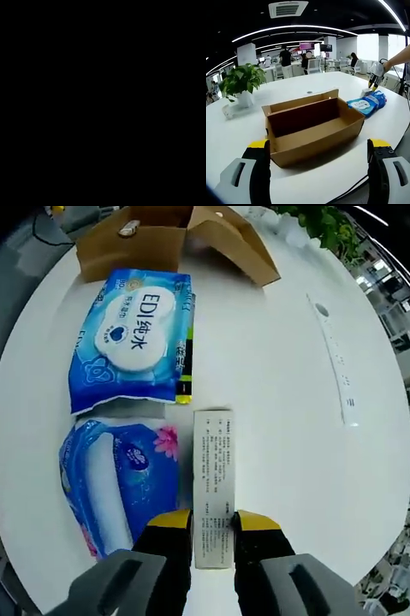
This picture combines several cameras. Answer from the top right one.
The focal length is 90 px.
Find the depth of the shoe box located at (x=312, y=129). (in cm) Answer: 33.2 cm
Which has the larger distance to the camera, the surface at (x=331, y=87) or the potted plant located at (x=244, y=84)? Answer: The surface at (x=331, y=87)
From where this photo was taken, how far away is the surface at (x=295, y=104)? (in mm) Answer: 466 mm
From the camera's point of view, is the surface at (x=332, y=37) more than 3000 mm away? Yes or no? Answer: Yes
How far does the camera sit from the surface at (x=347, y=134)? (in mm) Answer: 229 mm
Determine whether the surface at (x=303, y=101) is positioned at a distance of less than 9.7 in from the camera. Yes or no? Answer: No
